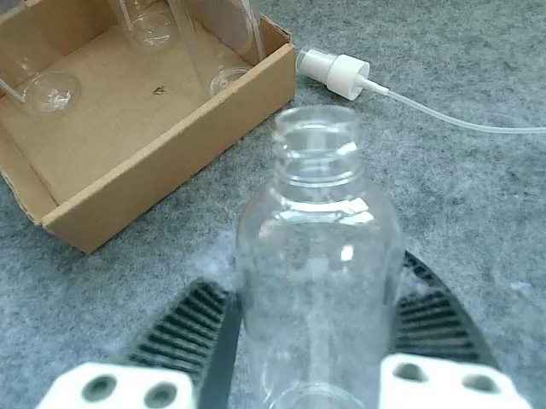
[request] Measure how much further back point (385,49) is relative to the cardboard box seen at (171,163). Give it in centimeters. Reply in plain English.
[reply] It's 5.4 centimetres farther away.
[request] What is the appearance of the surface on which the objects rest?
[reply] The surface is a mottled grey material with a felt-like or carpet-like appearance.
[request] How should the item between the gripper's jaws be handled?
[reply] It should be held upright with a gentle, steady grip, so that its thin walls are not deformed and it does not slip.
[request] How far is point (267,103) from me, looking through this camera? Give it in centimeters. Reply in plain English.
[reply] Somewhere near 22.0 centimetres.
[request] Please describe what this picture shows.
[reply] A gripper with dark, ribbed fingers is positioned around a clear, open bottle, with a white pump or spray top attached to a thin tube and an open cardboard box of transparent containers nearby.
